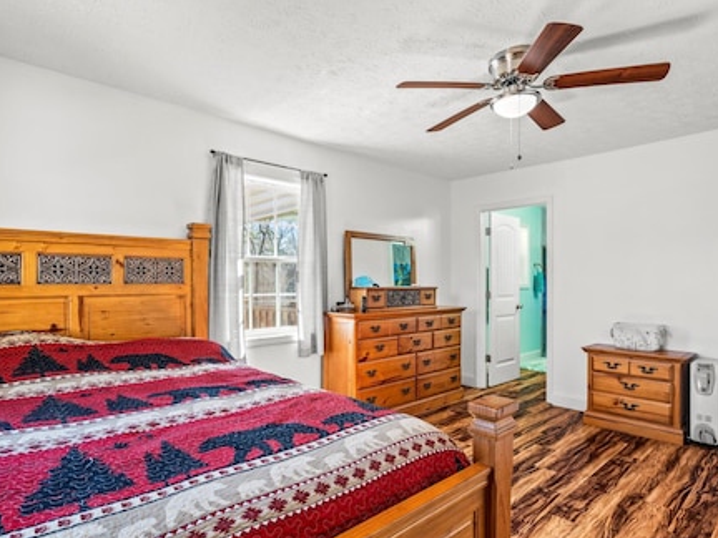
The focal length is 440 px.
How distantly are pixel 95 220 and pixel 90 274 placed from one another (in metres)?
0.35

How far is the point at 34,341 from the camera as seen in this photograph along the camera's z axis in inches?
81.5

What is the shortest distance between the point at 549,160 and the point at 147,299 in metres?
3.88

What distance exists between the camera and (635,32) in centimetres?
223

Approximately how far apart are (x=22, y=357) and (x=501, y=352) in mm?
4696

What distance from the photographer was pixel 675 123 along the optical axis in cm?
356

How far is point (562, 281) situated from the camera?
4.55 m

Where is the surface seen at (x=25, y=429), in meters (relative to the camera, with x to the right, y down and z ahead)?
(-1.05, 0.50, 1.29)

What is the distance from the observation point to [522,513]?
239 centimetres

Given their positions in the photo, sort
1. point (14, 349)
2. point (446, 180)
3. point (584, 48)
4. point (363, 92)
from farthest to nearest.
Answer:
point (446, 180)
point (363, 92)
point (584, 48)
point (14, 349)

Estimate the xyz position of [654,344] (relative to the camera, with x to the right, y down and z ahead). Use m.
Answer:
(2.41, 0.63, 3.82)

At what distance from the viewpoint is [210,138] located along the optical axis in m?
3.18

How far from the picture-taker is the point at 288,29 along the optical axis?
2.11 meters

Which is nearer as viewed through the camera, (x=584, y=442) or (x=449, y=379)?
(x=584, y=442)

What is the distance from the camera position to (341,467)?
44.2 inches

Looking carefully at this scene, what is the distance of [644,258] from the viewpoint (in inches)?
161

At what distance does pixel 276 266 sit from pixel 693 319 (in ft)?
11.3

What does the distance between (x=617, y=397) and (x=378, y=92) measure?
3.11 m

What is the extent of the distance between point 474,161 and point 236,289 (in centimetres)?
270

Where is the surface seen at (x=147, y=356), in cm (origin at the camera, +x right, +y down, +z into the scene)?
(-111, 46, 221)

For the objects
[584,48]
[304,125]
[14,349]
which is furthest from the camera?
[304,125]

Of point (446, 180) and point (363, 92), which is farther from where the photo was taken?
point (446, 180)

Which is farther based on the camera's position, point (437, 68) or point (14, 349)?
point (437, 68)
